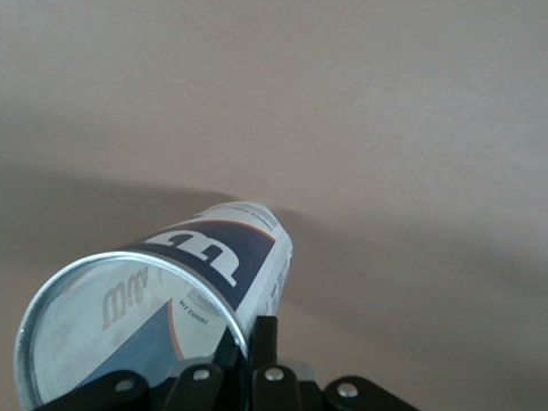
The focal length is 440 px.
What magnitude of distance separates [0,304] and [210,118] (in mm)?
234

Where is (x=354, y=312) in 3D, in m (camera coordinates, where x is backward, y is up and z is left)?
(-0.392, -0.094, -0.071)

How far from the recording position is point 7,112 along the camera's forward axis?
34.1cm

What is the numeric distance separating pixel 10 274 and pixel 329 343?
276 millimetres

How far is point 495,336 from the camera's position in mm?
407

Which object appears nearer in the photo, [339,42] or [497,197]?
[339,42]

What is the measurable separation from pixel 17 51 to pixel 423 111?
324mm

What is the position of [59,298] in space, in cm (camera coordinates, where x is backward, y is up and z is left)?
(-16.3, -3.4, 7.9)

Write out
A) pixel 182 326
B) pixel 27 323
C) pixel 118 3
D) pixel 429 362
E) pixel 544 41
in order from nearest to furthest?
pixel 27 323, pixel 182 326, pixel 118 3, pixel 544 41, pixel 429 362

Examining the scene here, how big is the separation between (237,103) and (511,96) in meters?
0.231

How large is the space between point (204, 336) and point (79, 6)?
26.7 centimetres

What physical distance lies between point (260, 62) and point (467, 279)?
26.2cm

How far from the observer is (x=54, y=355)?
0.527ft

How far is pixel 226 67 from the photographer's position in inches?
13.61

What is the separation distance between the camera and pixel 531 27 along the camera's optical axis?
356 mm

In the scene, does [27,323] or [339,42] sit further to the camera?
[339,42]

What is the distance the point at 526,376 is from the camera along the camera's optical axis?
41.7cm

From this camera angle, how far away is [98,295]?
0.589 feet

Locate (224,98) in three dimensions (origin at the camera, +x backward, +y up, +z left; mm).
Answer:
(-350, 85, 39)

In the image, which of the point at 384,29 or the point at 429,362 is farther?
the point at 429,362

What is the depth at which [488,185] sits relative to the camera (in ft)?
1.243

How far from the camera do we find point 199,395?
112 mm

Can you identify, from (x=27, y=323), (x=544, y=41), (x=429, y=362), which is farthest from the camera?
(x=429, y=362)
